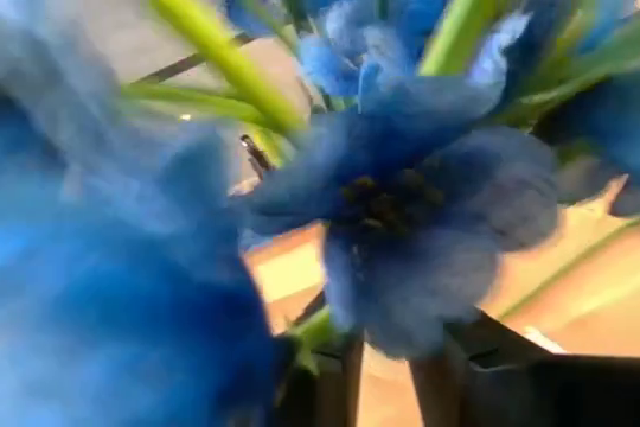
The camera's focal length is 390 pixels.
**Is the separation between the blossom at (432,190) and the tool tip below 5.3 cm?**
Yes

